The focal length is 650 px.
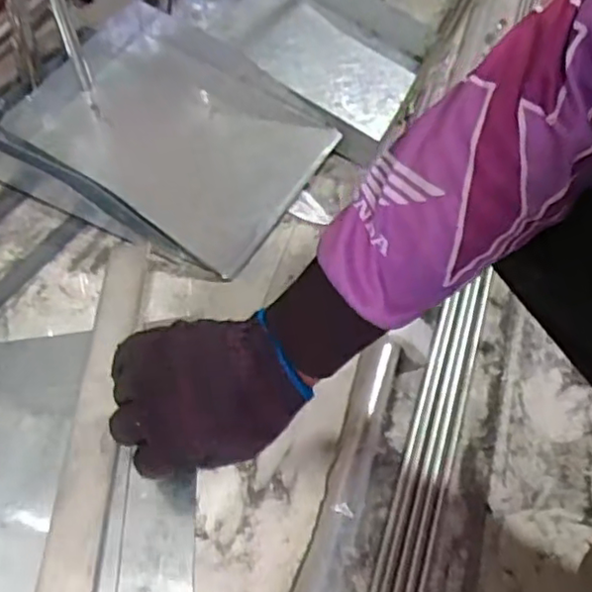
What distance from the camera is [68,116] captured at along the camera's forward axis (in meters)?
0.789

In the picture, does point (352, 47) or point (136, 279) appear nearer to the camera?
point (136, 279)

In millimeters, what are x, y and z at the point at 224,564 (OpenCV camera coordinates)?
(-58, 216, 511)

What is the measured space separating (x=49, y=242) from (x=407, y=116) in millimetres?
508

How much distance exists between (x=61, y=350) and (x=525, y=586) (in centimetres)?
42.9

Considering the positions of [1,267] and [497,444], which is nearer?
[497,444]

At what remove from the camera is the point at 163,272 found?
697 mm

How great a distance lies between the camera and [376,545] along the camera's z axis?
1.764ft

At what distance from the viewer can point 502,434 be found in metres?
0.619

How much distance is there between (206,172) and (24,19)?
1.064 ft

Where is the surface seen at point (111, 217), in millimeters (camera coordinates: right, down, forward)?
(-202, -86, 699)

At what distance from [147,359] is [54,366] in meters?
0.145

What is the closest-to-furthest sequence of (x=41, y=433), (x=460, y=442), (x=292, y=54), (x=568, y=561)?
(x=41, y=433), (x=568, y=561), (x=460, y=442), (x=292, y=54)

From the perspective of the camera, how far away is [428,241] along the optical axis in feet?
1.185

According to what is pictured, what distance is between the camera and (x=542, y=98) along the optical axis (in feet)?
1.007

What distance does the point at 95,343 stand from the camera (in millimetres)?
529

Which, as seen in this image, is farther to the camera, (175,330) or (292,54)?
(292,54)

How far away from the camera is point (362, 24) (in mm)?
996

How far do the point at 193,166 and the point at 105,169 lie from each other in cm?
10.2

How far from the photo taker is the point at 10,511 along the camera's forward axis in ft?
1.481

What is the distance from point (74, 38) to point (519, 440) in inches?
26.16

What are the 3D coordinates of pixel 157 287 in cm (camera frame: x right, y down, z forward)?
(-14.8, -0.9, 68.2)

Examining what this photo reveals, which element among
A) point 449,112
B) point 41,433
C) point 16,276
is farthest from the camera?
point 16,276
